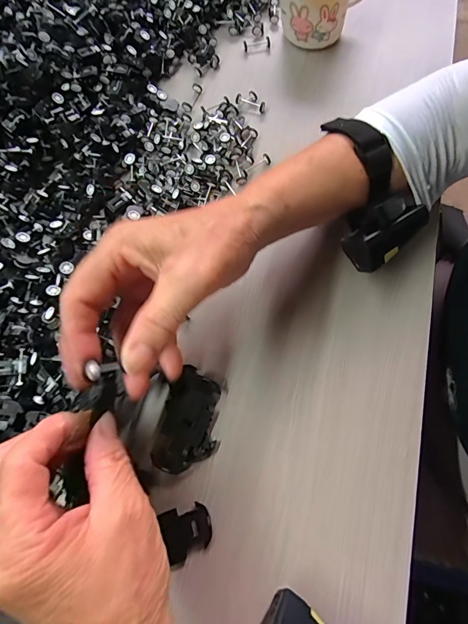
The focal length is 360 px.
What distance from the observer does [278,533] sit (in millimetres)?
269

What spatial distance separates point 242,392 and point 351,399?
8.4 centimetres

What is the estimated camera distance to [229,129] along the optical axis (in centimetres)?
32.3

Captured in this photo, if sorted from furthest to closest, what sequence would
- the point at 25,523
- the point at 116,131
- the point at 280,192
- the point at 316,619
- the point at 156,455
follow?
1. the point at 116,131
2. the point at 156,455
3. the point at 316,619
4. the point at 280,192
5. the point at 25,523

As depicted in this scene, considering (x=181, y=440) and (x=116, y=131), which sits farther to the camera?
(x=116, y=131)

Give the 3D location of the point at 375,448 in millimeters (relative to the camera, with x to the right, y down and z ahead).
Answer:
(106, 96, 276)

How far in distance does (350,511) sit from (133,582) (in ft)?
0.46

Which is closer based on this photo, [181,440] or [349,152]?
[349,152]

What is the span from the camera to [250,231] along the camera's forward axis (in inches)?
8.49

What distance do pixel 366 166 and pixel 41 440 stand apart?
0.810ft

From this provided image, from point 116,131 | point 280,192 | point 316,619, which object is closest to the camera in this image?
point 280,192

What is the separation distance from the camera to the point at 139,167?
1.106ft

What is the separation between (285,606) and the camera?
0.24 metres

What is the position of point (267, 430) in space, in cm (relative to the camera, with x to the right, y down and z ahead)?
(2.8, 8.4, 29.0)

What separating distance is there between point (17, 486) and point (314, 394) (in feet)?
0.61

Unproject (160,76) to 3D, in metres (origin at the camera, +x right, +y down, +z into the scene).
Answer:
(-0.080, -0.254, 0.361)

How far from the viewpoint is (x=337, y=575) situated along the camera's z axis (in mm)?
256

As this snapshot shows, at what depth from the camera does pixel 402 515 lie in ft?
0.86

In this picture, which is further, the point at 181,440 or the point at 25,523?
the point at 181,440

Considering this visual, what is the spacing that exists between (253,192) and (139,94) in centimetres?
22.5

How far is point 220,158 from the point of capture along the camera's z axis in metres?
0.33

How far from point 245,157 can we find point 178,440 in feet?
0.81

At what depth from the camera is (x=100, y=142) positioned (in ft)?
1.05
